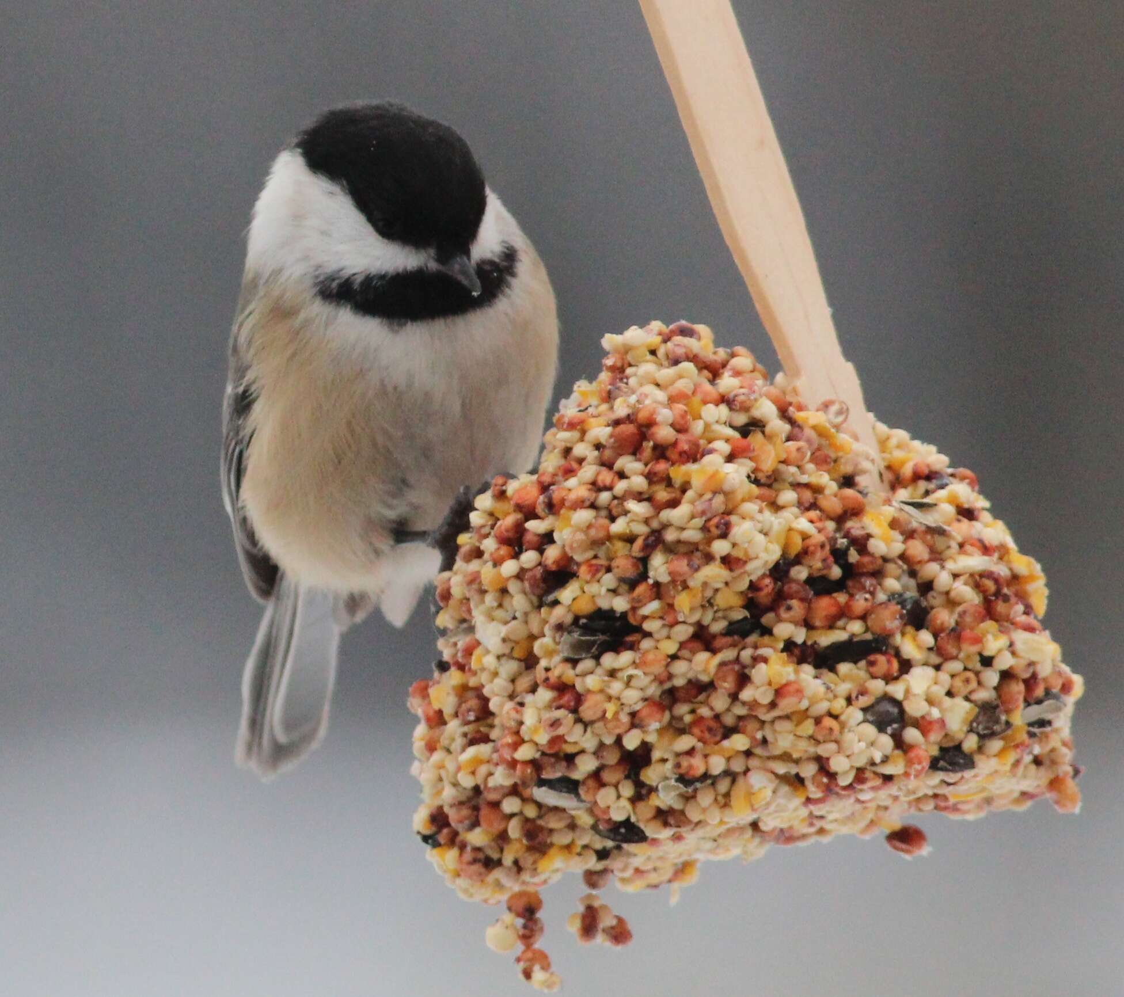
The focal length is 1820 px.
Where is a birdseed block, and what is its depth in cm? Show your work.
Location: (720, 646)
Edge pixels: (422, 718), (1039, 570)
Span in the image = sqrt((1039 - 422)^2 + (718 - 570)^2) = 635 px
True span: about 9.3 cm
Distance from the camera = focal length * true span / span in the image = 1820 * 9.3 / 635 = 26.7 cm
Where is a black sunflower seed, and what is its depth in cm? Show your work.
Location: (595, 634)
Edge pixels: (559, 649), (627, 620)
Span in the image = sqrt((627 - 559)^2 + (649 - 620)^2) = 74 px
True span: about 1.1 cm
Distance from the camera = focal length * true span / span in the image = 1820 * 1.1 / 74 = 27.1 cm
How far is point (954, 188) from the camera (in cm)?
43.8
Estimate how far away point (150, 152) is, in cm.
38.1
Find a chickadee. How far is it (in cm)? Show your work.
Location: (369, 390)
Edge pixels: (284, 767), (431, 120)
Span in the image = sqrt((431 - 284)^2 + (767 - 120)^2) = 663 px
True span: about 12.3 cm
Distance from the camera = focal length * true span / span in the image = 1820 * 12.3 / 663 = 33.8 cm
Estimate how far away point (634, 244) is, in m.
0.38
